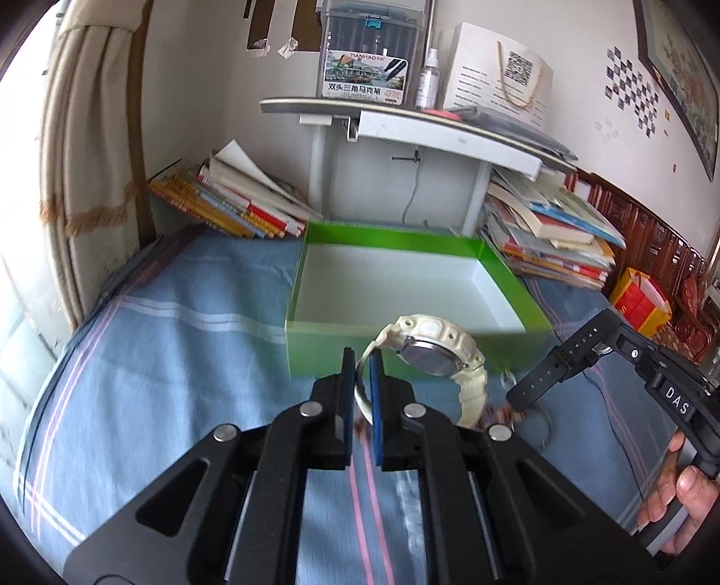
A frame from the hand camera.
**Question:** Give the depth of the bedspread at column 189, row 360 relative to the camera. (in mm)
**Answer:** 241

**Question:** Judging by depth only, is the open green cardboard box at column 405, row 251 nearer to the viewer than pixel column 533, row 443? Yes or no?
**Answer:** no

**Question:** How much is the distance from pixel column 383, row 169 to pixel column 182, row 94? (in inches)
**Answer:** 18.5

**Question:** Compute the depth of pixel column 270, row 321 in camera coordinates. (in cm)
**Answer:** 30.7

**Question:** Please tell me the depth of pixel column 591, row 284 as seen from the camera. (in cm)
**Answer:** 45.9

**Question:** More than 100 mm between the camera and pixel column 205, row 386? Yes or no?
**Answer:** yes

